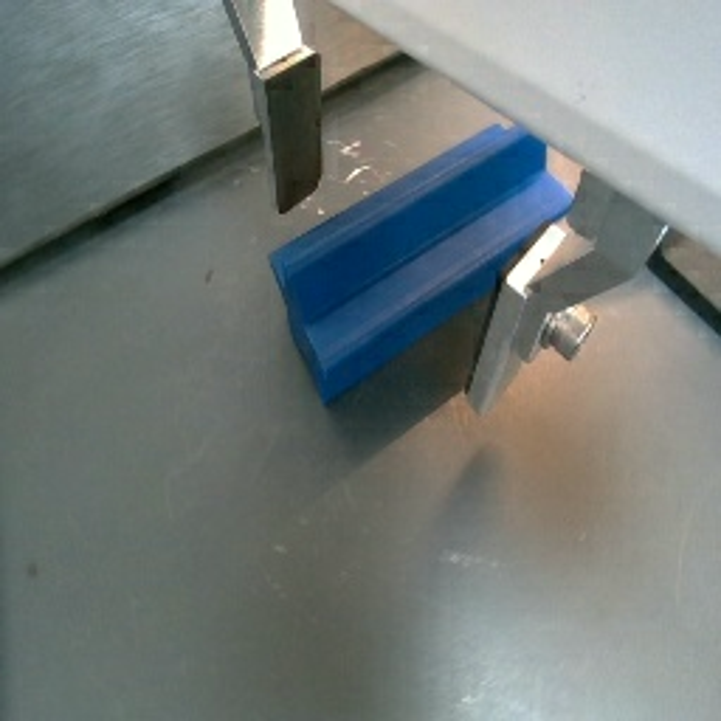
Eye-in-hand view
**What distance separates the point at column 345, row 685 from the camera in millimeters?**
roughly 118 mm

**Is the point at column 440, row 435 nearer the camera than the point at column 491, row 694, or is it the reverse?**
the point at column 491, row 694

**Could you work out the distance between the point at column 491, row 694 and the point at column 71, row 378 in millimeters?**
roughly 166 mm

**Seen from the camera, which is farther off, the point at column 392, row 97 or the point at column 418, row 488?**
the point at column 392, row 97

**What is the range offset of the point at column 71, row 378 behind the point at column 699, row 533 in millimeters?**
roughly 40 mm

